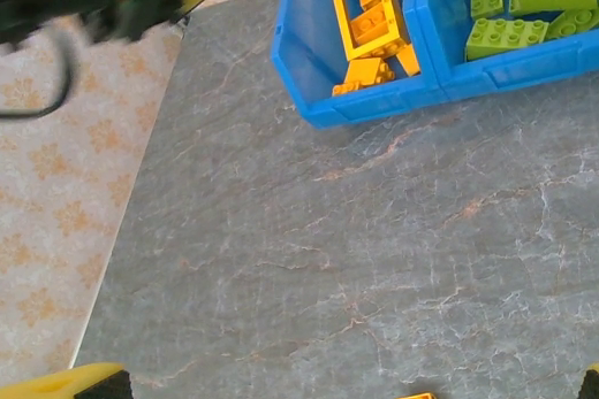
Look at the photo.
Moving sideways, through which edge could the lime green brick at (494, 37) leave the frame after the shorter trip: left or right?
right
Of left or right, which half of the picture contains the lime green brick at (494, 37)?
right
